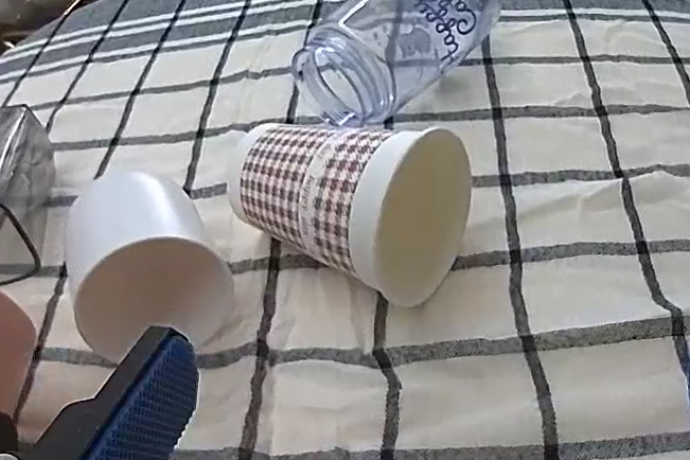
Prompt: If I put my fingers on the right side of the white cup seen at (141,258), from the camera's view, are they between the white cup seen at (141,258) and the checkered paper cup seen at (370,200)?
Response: yes

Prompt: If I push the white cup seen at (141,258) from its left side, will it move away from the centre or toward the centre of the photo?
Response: toward the centre

